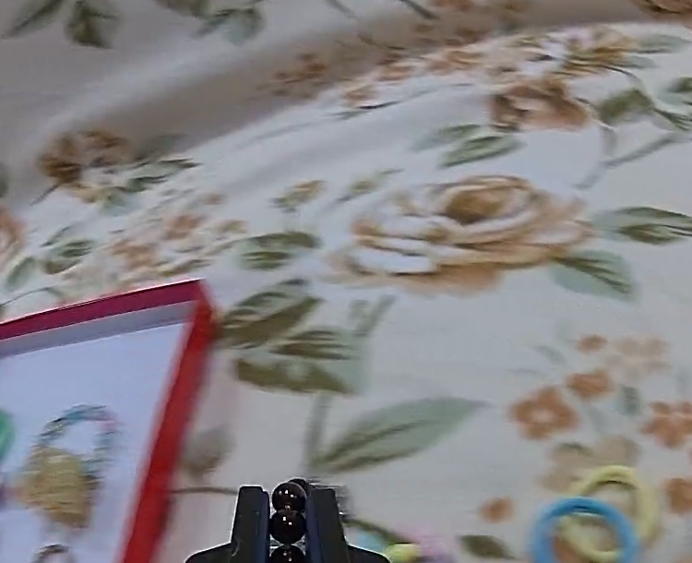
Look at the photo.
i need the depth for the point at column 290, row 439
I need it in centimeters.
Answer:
26.8
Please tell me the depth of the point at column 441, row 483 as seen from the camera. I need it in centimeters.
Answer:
22.3
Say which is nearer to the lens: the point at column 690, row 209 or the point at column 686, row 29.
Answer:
point at column 690, row 209
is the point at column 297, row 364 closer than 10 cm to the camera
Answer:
Nope.
